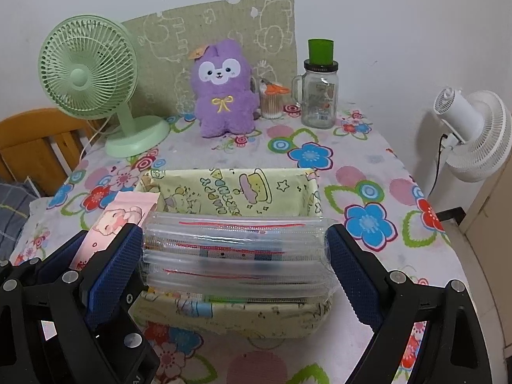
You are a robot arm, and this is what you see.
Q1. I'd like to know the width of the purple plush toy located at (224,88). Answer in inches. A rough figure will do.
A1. 5

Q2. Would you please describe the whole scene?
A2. A table with a colourful floral covering holds a pale green fan, a purple plush toy, a glass jar with a green top and a cartoon-patterned fabric box. In the foreground, black gripper jaws with blue pads hold some clear plastic packaging above the box. A white fan is by the wall on the right, and part of a wooden chair is visible on the left.

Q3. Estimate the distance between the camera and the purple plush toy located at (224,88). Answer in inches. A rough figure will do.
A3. 19

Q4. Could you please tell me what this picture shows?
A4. A two-armed gripper is holding clear plastic packaging with red strips over a patterned fabric box on a flowered tabletop.

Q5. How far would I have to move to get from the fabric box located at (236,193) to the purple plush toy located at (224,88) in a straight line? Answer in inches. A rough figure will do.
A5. 11

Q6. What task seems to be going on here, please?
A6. The gripper seems to be moving clear plastic packaging into or out of the fabric box.

